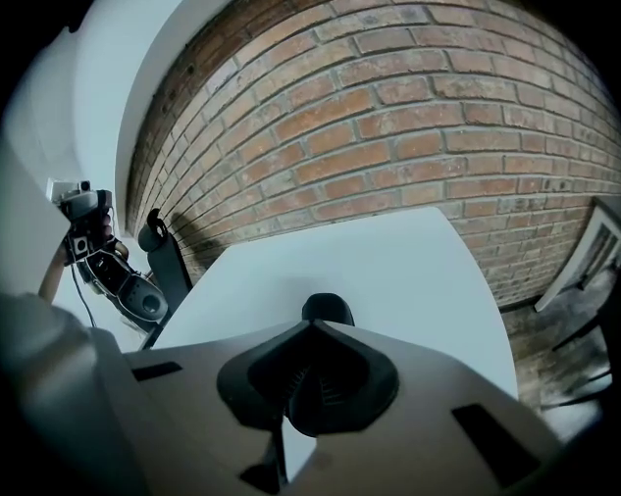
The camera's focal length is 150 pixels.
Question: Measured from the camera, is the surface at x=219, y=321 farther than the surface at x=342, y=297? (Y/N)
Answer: Y.

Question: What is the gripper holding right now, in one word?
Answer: Nothing

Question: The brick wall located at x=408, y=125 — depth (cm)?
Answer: 22.3 cm.

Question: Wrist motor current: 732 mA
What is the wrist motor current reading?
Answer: 732 mA

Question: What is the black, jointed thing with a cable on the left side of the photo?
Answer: It looks like part of another robot arm or a similar mechanical device.

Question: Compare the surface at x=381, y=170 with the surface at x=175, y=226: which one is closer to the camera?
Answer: The surface at x=381, y=170.

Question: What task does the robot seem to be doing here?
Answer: The gripper seems to be positioned over a bare white tabletop, with no clear task under way.

